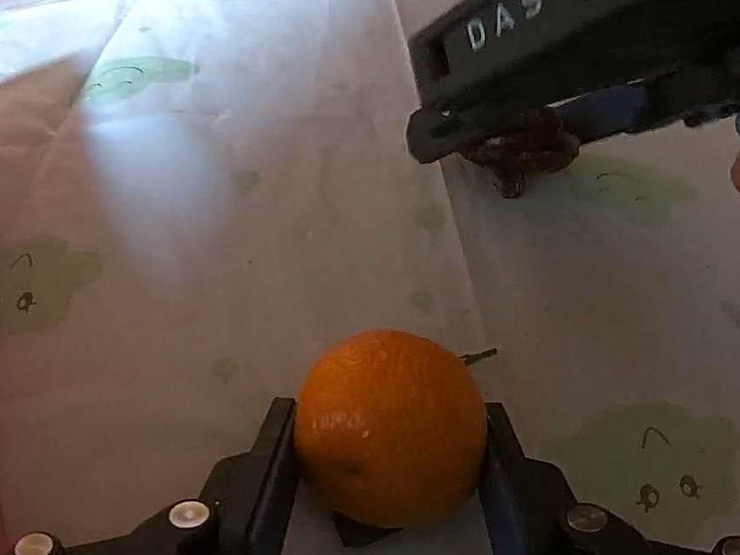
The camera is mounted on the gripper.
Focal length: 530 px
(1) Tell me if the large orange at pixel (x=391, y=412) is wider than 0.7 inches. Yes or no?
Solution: yes
